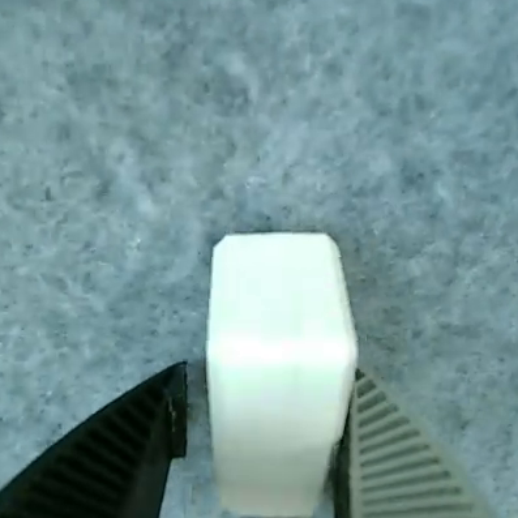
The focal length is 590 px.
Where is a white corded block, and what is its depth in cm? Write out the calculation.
Pixel: (281, 332)
Edge pixels: (208, 376), (354, 376)
Apparent span = 354 - 208 = 146 px
Actual span ≈ 2.3 cm
Distance from the camera = focal length · actual span / apparent span = 590 · 2.3 / 146 = 9.3 cm
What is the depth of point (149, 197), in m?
0.099
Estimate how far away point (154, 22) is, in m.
0.084
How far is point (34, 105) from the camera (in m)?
0.089
